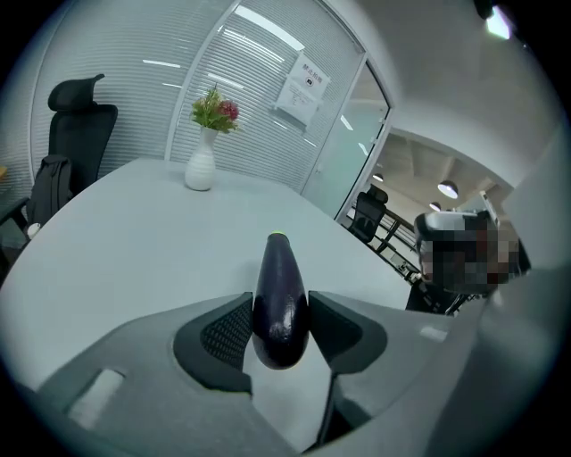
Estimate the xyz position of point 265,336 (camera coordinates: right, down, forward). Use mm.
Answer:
(-12, 72, 74)

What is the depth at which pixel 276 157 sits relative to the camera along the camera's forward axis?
0.94 metres

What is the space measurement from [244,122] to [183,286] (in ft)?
2.97

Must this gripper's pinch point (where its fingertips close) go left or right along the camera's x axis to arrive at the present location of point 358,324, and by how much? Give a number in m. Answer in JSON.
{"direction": "right", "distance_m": 0.026}

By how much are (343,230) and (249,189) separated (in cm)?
48.7

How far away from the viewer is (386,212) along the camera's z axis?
1.58 metres

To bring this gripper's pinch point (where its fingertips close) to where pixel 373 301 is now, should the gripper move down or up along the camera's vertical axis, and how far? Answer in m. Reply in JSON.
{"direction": "down", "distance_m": 0.114}

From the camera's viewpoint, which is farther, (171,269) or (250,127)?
(250,127)

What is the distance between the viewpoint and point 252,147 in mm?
802

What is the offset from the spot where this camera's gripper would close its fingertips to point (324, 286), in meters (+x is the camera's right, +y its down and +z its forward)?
(0.069, 0.062, 0.132)

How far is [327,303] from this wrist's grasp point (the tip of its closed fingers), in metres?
0.04

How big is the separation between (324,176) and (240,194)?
1243 mm

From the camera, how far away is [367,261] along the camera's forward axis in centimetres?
41.8

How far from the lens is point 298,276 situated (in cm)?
11.1

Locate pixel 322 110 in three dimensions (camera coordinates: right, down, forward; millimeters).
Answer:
(311, -958, 873)

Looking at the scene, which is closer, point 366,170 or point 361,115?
point 361,115

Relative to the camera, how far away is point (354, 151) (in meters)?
1.48

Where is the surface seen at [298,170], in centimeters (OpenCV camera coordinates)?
(12.2, -49.2, 111.8)

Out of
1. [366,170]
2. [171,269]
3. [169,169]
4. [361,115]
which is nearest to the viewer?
[171,269]

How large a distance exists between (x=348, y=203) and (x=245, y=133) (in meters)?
1.66

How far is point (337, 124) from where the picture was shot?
1017 millimetres

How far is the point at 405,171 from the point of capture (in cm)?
346.8

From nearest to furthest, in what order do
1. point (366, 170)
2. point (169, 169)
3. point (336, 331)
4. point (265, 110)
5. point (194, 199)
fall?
point (336, 331)
point (194, 199)
point (169, 169)
point (265, 110)
point (366, 170)

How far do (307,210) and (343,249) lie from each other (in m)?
0.31

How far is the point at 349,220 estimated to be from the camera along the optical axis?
208.5 cm

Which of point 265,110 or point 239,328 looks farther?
point 265,110

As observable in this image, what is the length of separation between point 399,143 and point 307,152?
4.40 m
